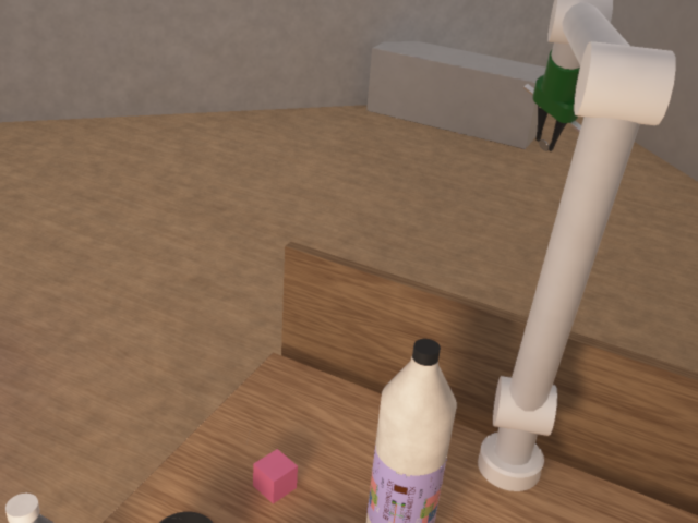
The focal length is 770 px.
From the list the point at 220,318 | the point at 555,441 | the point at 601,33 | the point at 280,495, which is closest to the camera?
the point at 601,33

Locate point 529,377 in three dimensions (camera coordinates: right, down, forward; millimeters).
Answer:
(233, 150, 997)

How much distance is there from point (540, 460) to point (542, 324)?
278mm

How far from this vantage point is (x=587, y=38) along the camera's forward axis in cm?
85.9

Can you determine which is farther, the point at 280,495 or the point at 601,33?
the point at 280,495

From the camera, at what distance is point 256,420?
3.898ft

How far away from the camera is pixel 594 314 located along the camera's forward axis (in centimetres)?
261.6

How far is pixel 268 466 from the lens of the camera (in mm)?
1051

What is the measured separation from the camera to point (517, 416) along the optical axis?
1.043 m

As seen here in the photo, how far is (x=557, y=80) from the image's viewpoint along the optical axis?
45.93 inches

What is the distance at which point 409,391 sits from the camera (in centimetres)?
86.8

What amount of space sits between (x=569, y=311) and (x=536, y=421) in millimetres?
204

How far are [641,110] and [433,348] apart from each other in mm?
330

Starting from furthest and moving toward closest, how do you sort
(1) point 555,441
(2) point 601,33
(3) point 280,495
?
1. (1) point 555,441
2. (3) point 280,495
3. (2) point 601,33

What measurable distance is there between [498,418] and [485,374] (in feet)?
0.534

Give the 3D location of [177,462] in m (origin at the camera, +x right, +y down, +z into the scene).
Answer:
(-0.245, 0.287, 1.103)

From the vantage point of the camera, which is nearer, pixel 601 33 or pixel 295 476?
pixel 601 33

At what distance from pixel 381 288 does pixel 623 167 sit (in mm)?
520

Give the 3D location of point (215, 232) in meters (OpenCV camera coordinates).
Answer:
(-0.502, -0.109, 2.907)

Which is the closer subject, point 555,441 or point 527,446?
point 527,446

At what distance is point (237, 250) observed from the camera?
281.0 cm

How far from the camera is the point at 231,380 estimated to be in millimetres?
2193

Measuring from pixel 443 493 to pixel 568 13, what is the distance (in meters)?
0.684
